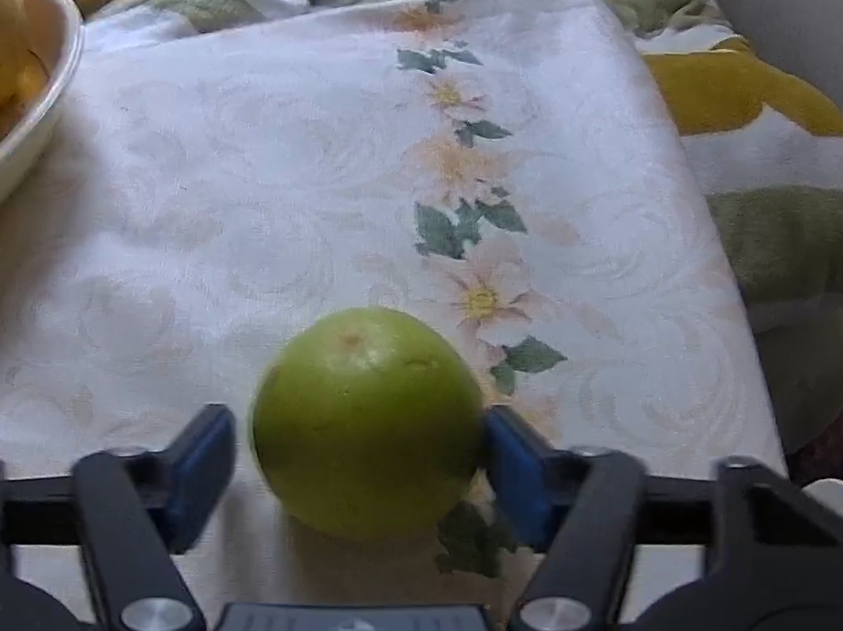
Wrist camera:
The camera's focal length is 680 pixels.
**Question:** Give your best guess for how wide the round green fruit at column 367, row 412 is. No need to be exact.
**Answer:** 4cm

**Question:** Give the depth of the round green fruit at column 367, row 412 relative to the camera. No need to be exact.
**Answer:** 12cm

